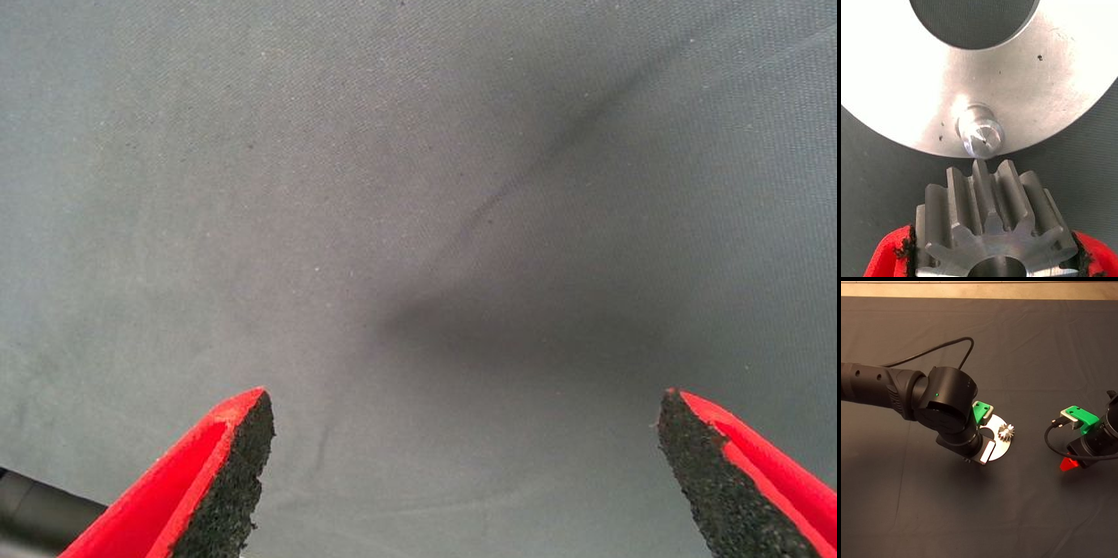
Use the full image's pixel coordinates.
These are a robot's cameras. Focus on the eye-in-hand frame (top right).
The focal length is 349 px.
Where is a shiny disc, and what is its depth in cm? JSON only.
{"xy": [863, 56], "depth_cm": 12.8}
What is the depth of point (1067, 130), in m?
0.152
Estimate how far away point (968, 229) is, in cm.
7.9
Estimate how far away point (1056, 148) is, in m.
0.155
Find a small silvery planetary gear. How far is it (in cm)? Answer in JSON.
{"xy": [994, 272], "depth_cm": 9.1}
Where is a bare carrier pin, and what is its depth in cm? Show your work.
Position in the image: (979, 129)
Edge pixels: (962, 142), (997, 120)
Apparent size = √((997 - 962)² + (142 - 120)²) = 41 px
Physical size ≈ 1.4 cm
Depth = focal length · physical size / apparent size = 349 · 1.4 / 41 = 11.9 cm
